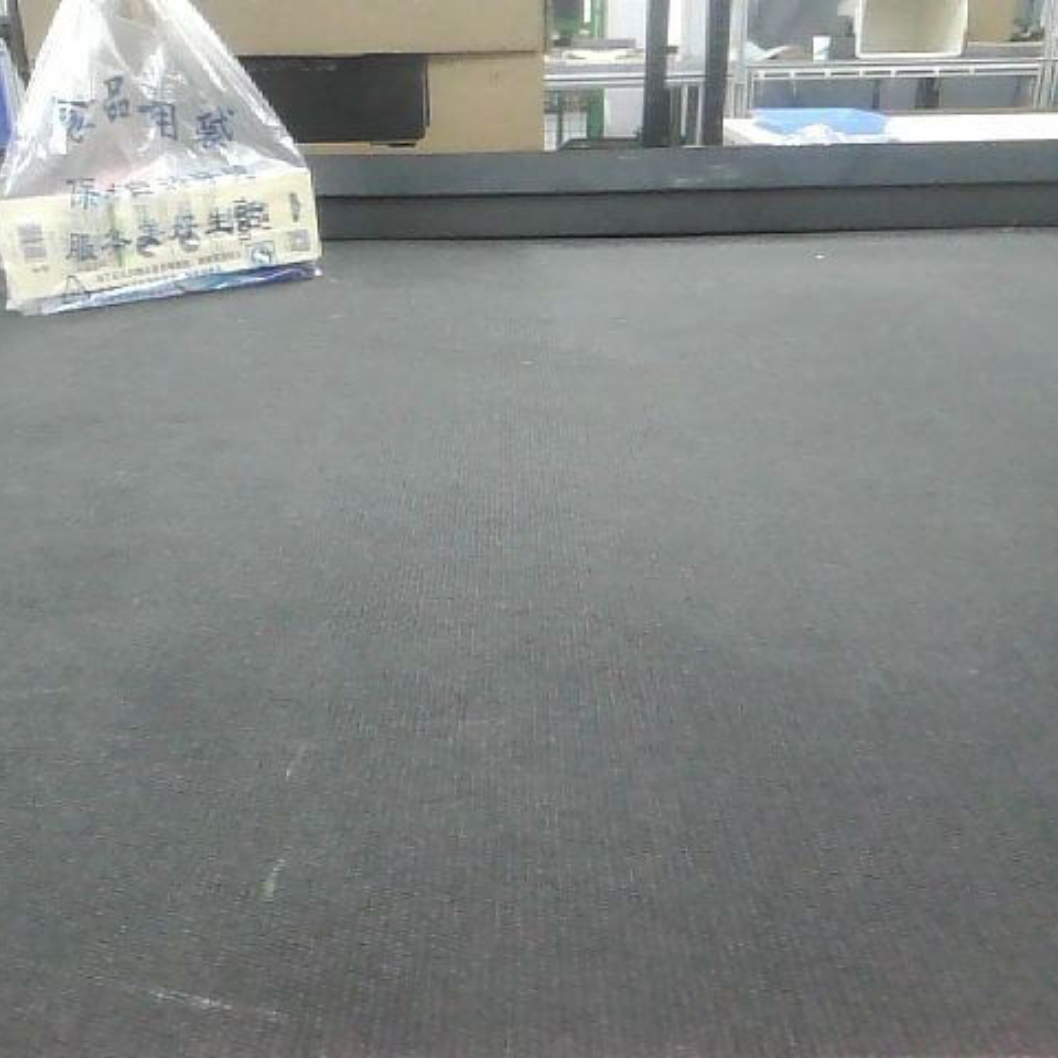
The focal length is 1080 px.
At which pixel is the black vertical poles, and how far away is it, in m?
(655, 60), 2.049 m
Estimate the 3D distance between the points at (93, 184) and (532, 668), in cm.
61.0
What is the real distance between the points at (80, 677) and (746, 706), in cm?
21.0
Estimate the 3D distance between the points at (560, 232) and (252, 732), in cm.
80.0
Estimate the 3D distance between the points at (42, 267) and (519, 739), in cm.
64.5
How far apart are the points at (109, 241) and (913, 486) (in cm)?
61.4
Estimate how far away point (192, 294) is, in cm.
84.7
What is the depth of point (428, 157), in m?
1.036
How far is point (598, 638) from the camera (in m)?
0.366
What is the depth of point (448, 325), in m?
0.759
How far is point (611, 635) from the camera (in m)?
0.368
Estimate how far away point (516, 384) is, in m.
0.634
